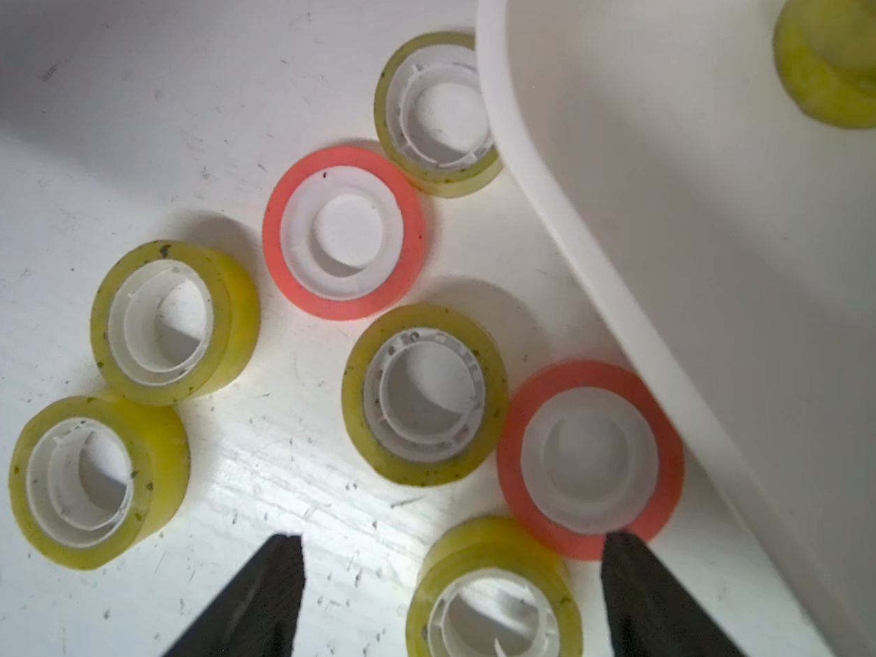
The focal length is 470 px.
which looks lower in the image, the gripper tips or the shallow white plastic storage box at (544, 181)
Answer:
the gripper tips
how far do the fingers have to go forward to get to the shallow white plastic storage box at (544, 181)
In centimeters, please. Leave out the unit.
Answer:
2.0
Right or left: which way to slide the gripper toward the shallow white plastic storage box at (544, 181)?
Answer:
right
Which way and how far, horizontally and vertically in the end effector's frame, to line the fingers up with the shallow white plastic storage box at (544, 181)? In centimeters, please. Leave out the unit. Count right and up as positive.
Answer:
(1.6, 6.7)
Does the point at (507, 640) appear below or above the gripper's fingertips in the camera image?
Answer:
below
